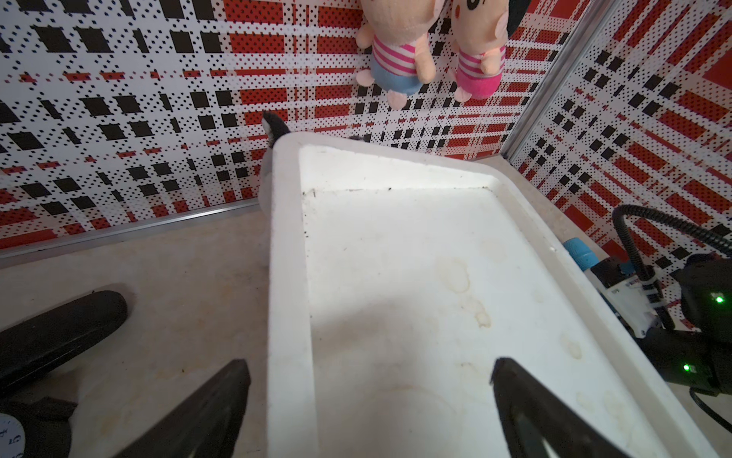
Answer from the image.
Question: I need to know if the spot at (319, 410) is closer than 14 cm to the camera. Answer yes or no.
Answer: yes

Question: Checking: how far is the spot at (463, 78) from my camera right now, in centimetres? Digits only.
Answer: 41.9

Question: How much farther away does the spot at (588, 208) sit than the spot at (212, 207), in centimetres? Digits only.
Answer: 17.6

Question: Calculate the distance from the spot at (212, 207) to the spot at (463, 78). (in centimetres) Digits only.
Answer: 47.2

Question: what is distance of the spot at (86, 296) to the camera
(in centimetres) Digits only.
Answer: 30.4

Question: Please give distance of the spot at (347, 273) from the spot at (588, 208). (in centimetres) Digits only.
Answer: 73.6

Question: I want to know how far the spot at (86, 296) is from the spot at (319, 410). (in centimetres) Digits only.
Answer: 38.0

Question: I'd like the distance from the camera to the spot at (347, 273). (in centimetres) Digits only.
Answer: 13.5

